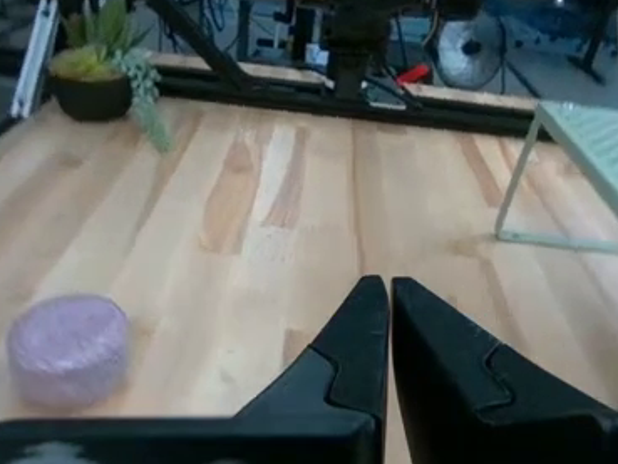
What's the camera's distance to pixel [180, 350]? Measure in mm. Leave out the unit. 364
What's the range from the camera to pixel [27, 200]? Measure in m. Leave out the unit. 0.493
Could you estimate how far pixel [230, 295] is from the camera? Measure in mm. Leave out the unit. 413
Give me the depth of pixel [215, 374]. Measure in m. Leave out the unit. 0.350
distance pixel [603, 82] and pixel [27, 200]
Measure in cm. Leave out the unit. 389.0
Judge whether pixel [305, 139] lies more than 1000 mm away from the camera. No.
